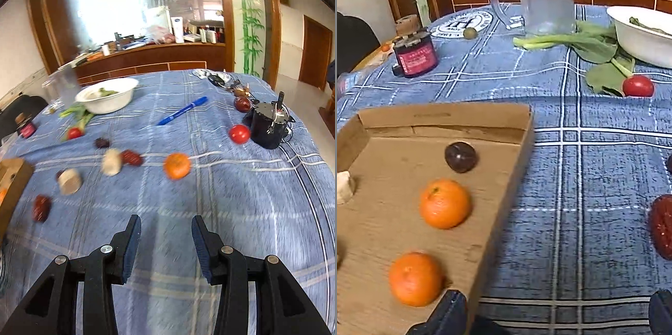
Q: Checking: how far is the big red date at (670, 227) from my camera right now?
A: It's 16.3 cm away.
Q: Give me the difference in range between the dark jar at (415, 54) and point (612, 95), the first being farther.
A: The dark jar at (415, 54) is farther by 11.8 cm.
Q: From the dark jar at (415, 54), how far is the white bowl at (662, 36)?
A: Estimated: 32.3 cm.
Q: Depth estimate for the cardboard tray at (433, 118), please.
A: Somewhere near 27.9 cm.
Q: distance from camera to the white bowl at (662, 36)?
A: It's roughly 28.0 cm from the lens.
